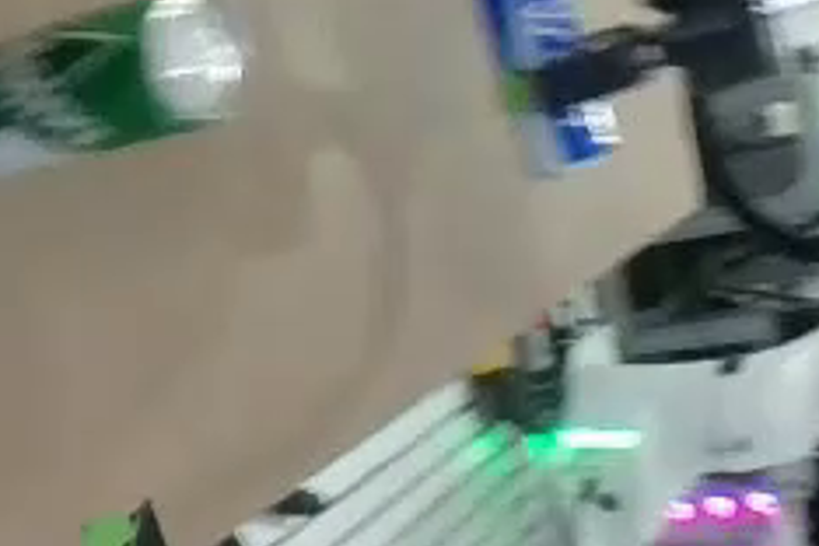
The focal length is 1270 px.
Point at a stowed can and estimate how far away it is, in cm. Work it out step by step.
Location: (148, 68)
Edge pixels: (59, 27), (91, 153)
Apparent size = √((91 − 59)² + (153 − 27)²) = 130 px
Physical size ≈ 4.6 cm
Depth = focal length × physical size ÷ apparent size = 1270 × 4.6 ÷ 130 = 44.9 cm
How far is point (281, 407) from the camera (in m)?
0.660
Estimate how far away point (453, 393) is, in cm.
110.2
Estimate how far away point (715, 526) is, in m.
3.357
